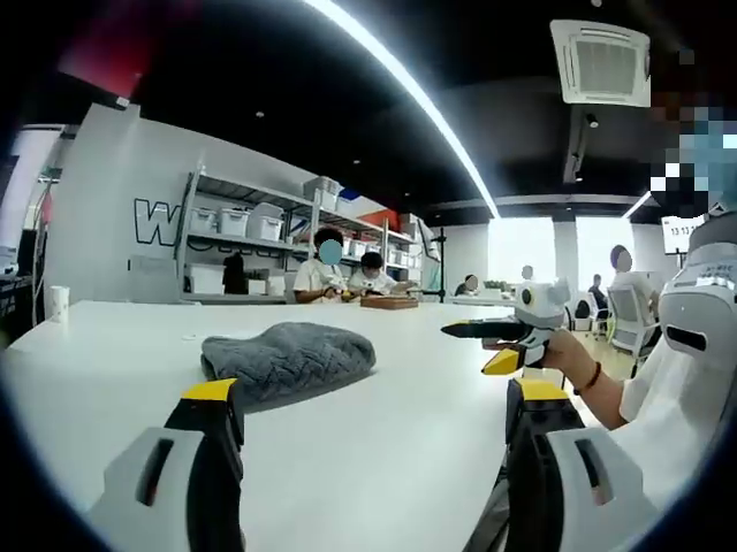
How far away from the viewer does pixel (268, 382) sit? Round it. From the viewpoint of this photo, pixel (268, 382) is 9 in away.
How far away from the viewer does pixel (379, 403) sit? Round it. From the viewpoint of this photo, pixel (379, 403) is 11 in away.
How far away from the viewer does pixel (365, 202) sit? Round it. From the viewpoint of this photo, pixel (365, 202) is 185 in away.
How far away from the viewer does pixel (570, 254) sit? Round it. From the viewpoint of this photo, pixel (570, 254) is 173 in away.
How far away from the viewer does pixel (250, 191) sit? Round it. From the viewpoint of this photo, pixel (250, 191) is 90 in away.
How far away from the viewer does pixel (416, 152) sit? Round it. From the viewpoint of this photo, pixel (416, 152) is 125 in away.
